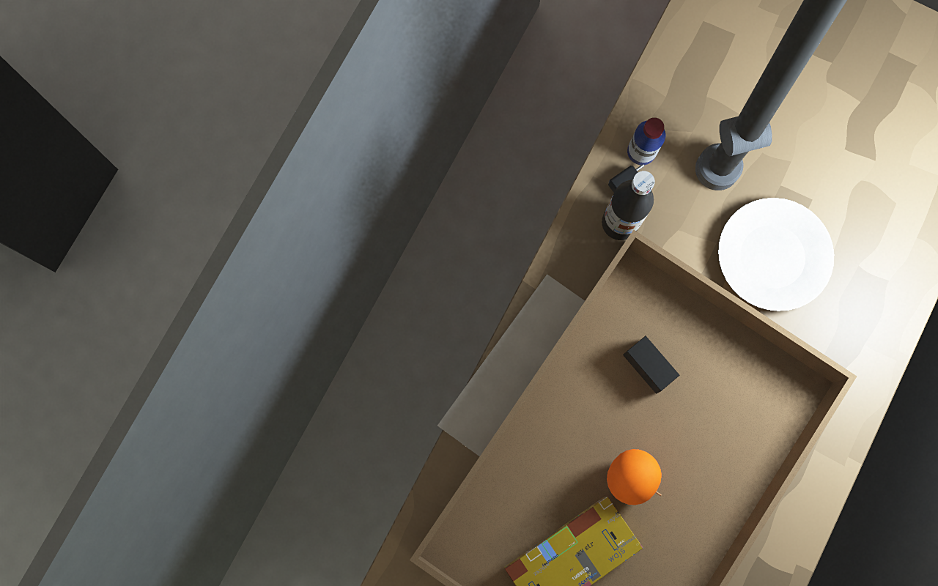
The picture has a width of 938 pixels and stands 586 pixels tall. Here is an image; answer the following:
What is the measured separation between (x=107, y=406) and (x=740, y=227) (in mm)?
1439

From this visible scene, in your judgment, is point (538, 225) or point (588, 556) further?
point (538, 225)

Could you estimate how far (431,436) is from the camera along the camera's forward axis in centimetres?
240.1

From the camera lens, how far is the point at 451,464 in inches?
66.49

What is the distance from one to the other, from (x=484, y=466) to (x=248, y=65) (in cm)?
130.0

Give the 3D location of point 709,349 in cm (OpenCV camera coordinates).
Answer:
(37.9, 8.8, 172.2)

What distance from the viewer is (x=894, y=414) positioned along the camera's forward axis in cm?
205.9

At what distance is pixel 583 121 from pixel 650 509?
44.42 inches

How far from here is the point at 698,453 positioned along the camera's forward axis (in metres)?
1.692

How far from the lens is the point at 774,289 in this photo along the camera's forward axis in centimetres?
173.9

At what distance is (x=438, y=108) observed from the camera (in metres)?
2.044

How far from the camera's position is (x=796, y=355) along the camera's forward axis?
170.7 cm

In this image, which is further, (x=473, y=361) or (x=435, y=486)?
(x=473, y=361)

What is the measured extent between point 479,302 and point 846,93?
95.2cm

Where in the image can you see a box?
(577,550)

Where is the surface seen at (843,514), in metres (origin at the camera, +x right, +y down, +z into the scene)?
(0.702, 0.416, 2.055)

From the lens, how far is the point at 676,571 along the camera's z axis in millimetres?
1659

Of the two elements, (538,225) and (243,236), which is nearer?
(243,236)
